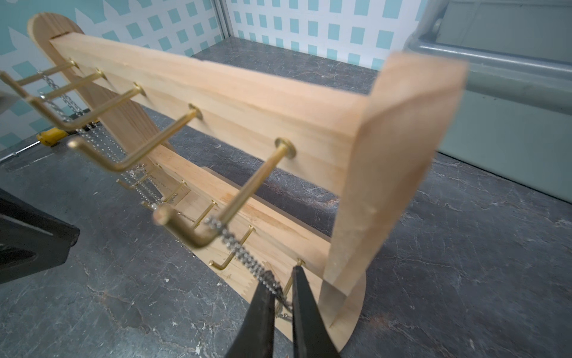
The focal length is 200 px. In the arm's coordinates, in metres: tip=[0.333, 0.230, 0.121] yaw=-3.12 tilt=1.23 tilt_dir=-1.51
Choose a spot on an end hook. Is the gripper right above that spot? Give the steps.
End hook: at (247, 185)
Going straight down, the gripper lands at: (282, 287)
Error right in the picture ≈ -0.002 m
Error up in the picture ≈ 0.003 m
Picture right, in the arm's axes = (cos(yaw), sin(yaw)) = (cos(-3.12), sin(-3.12)) = (-1.000, -0.022)
Picture up, in the arm's axes = (-sin(yaw), cos(yaw)) = (0.022, -1.000)
Move = error right × picture right + error up × picture up = -0.002 × (-1.000, -0.022) + 0.003 × (0.022, -1.000) = (0.002, -0.003) m
New position = tip + move = (0.333, 0.230) + (0.002, -0.003) = (0.335, 0.227) m
Distance to move = √(0.002² + (-0.003)²) = 0.004 m
Lined up (within 0.02 m)? 0.004 < 0.02, so yes
